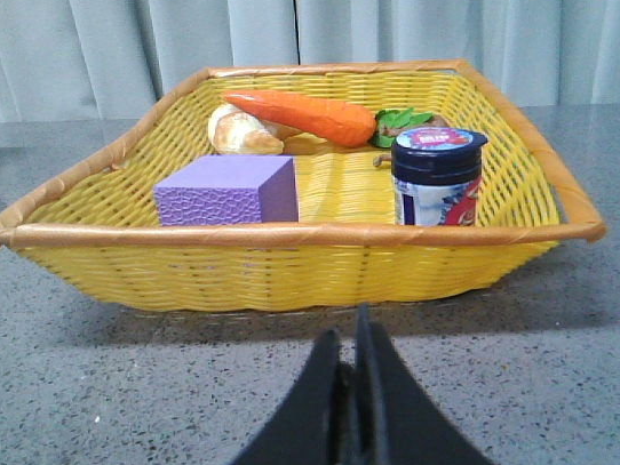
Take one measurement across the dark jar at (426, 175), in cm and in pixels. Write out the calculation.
Physical size: about 4.6 cm
Endpoints: (392, 171), (480, 182)
Apparent size = sqrt((480 - 392)^2 + (182 - 171)^2) = 89 px
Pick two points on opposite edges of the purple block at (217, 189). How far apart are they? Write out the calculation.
Physical size: about 8.0 cm
Endpoints: (153, 191), (295, 187)
Apparent size = sqrt((295 - 153)^2 + (191 - 187)^2) = 142 px
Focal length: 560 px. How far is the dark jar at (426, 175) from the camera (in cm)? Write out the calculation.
Distance from the camera = focal length * physical size / apparent size = 560 * 4.6 / 89 = 28.9 cm
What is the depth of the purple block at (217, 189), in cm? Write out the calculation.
Distance from the camera = focal length * physical size / apparent size = 560 * 8.0 / 142 = 31.5 cm
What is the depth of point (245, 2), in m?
0.710
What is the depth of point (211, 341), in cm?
28.7
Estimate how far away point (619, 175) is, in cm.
48.6
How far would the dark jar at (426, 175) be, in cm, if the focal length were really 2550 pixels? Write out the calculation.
Distance from the camera = focal length * physical size / apparent size = 2550 * 4.6 / 89 = 131.8 cm
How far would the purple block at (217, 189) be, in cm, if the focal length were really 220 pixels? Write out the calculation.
Distance from the camera = focal length * physical size / apparent size = 220 * 8.0 / 142 = 12.4 cm
